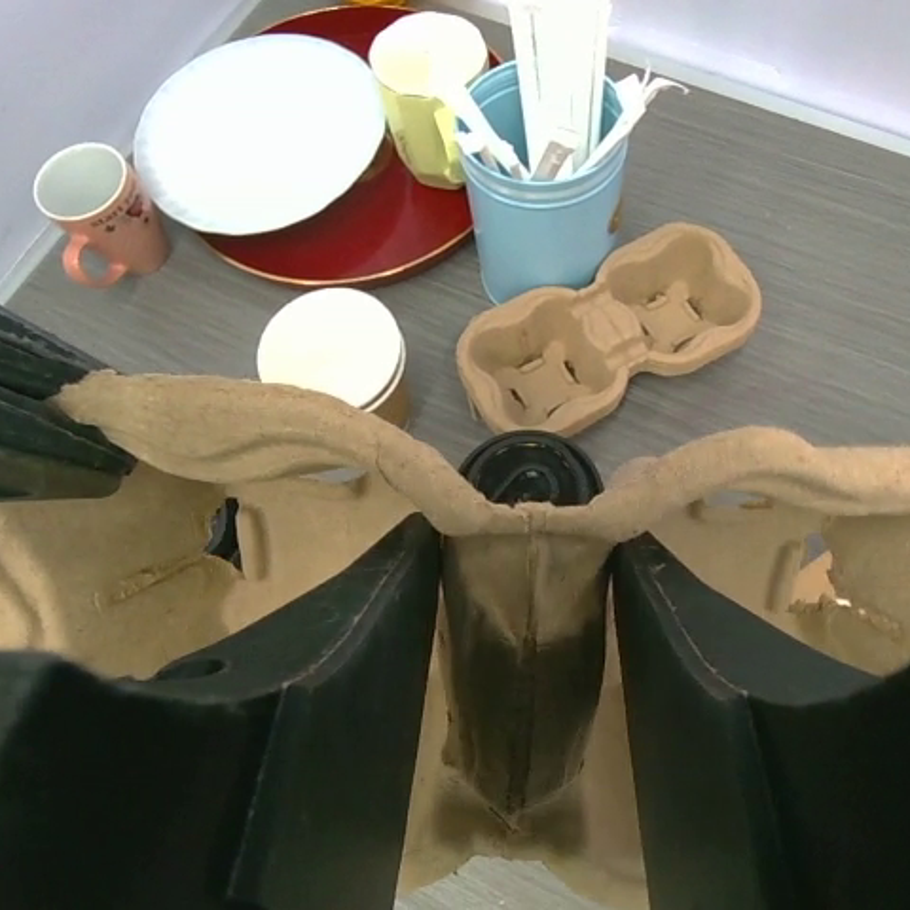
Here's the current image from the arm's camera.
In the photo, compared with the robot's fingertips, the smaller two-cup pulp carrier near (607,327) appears higher.
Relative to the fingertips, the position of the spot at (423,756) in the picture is lower.
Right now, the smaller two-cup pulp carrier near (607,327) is 378 mm from the gripper tips.
